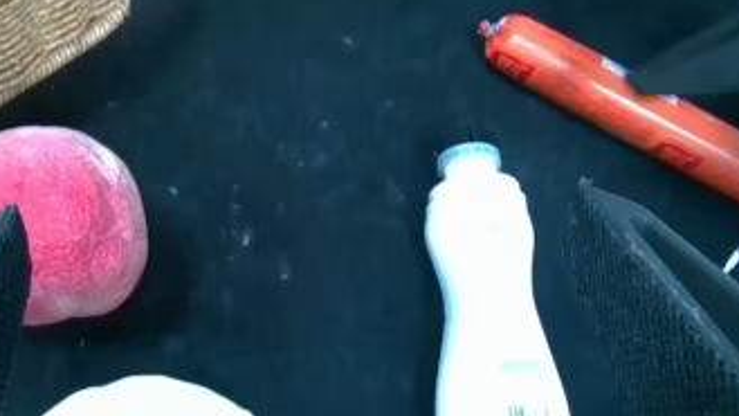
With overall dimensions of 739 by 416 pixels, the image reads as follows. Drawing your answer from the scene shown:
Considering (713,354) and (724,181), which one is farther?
(724,181)

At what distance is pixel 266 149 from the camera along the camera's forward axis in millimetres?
313

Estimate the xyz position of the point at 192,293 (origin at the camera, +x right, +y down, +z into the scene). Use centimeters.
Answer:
(-6.9, 3.3, 27.3)

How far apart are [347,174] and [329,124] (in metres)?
0.026

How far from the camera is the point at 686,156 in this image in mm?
371

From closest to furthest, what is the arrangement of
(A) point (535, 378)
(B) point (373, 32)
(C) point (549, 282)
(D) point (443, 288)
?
(A) point (535, 378) < (D) point (443, 288) < (C) point (549, 282) < (B) point (373, 32)

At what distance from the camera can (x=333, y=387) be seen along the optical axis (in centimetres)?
27.6

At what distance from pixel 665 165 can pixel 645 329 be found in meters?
0.302

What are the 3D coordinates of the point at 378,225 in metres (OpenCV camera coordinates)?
(0.003, 0.008, 0.315)

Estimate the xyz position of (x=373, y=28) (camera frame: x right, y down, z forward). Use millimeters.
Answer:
(1, -87, 364)

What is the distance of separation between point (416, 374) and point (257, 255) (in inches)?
3.09

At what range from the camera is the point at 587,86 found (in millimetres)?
362

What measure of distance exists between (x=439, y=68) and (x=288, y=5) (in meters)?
0.079

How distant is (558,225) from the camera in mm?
348

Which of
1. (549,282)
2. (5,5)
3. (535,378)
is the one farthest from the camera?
(549,282)

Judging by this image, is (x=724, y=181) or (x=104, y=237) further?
(x=724, y=181)

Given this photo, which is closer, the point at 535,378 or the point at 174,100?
the point at 535,378

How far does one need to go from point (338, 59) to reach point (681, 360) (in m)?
0.272

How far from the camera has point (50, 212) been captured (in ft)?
0.671

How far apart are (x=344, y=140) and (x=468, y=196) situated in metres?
0.062

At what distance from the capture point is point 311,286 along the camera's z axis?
11.50 inches

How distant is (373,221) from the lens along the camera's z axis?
0.315m

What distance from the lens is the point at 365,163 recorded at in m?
0.327
